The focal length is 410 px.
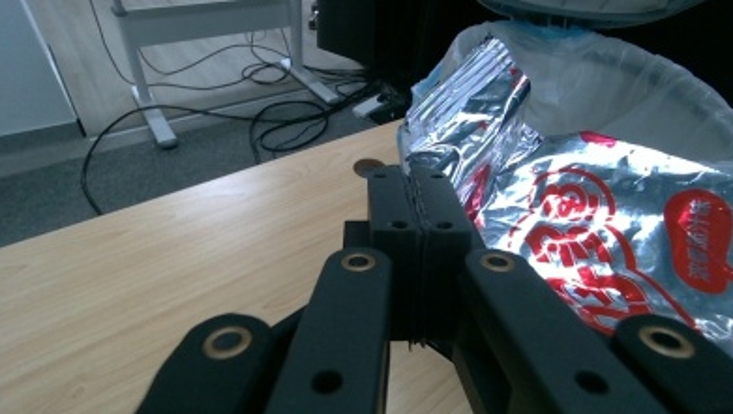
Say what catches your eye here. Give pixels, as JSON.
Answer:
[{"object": "wrapper", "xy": [602, 235]}]

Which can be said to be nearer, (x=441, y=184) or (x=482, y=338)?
(x=482, y=338)

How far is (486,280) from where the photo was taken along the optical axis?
2.81 inches

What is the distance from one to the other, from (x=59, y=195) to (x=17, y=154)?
1.002 ft

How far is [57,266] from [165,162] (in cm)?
123.8

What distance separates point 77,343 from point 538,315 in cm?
42.1

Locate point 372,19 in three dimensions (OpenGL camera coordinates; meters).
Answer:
(0.028, 0.840, -1.816)

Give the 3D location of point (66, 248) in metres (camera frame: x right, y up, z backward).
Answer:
(-0.316, -0.044, -0.436)

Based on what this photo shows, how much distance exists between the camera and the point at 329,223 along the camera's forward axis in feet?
1.621

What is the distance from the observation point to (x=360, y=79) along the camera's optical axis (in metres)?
2.179

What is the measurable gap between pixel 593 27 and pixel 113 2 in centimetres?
173.2

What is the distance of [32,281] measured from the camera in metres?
0.403

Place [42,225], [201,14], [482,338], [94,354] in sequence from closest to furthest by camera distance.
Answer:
[482,338] → [94,354] → [42,225] → [201,14]

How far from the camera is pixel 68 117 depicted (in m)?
1.575

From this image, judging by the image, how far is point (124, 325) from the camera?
377 mm

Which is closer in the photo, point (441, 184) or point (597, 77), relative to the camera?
point (441, 184)

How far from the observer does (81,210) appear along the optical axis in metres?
1.332

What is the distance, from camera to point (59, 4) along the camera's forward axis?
2.570 metres
